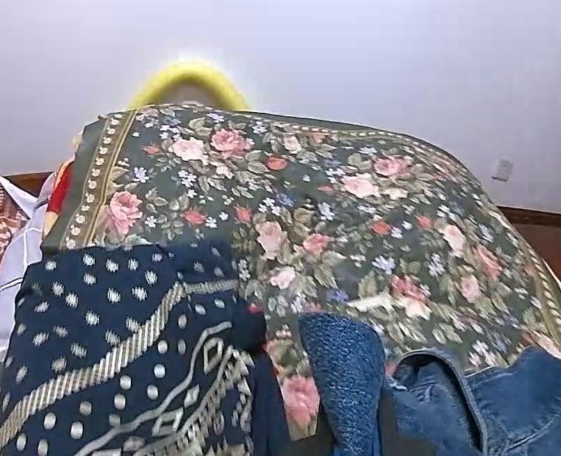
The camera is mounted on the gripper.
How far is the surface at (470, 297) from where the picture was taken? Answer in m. 0.513 m
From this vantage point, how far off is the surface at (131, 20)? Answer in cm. 118.3 cm
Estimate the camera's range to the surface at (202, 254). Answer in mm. 382 mm
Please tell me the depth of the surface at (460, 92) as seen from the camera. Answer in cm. 144.2 cm
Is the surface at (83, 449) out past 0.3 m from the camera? no
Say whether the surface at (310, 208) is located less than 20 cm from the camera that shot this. no
